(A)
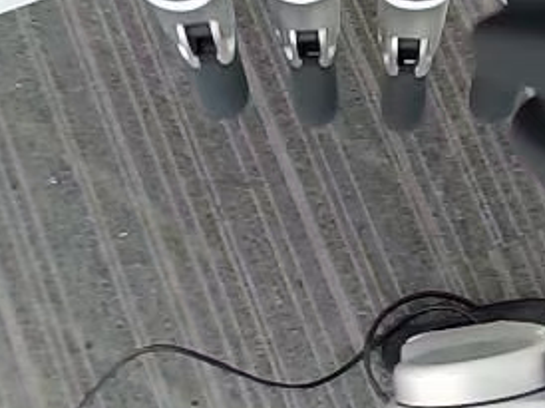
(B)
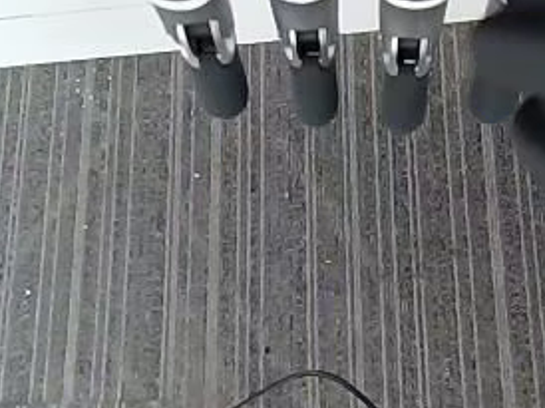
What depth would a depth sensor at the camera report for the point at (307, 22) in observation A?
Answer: About 168 mm.
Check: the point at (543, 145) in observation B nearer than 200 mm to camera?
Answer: yes
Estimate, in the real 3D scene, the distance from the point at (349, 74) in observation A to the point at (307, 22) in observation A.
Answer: It's about 545 mm.
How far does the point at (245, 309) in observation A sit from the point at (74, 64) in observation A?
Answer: Looks like 336 mm.
